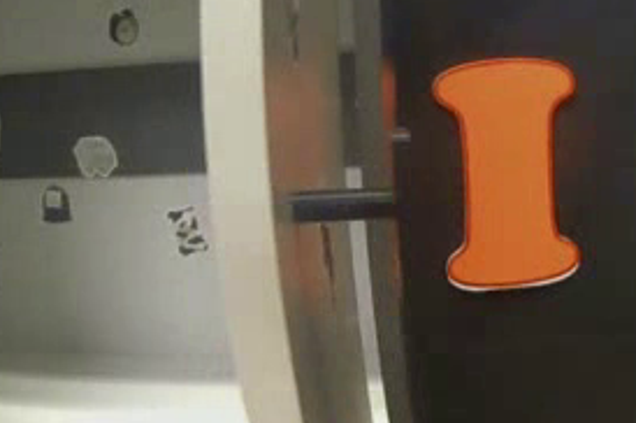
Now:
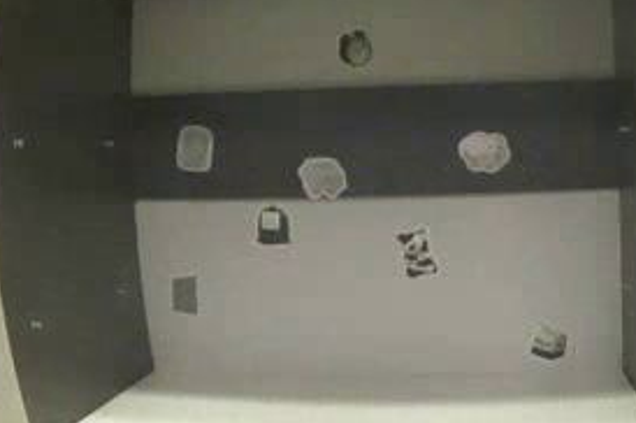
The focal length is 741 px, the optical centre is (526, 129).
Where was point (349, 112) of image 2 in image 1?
[115, 92]
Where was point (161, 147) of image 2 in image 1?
out of view
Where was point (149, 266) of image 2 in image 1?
out of view
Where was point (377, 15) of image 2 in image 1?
out of view
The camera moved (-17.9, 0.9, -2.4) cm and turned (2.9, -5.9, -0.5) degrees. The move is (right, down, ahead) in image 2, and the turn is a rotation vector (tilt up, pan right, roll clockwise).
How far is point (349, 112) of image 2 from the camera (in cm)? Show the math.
Match in image 1: (115, 92)
Lens distortion: too large to triangulate
Depth: about 81.1 cm
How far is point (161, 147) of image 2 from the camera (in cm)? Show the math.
Match in image 1: out of view, so can't triangulate
Depth: about 78.6 cm
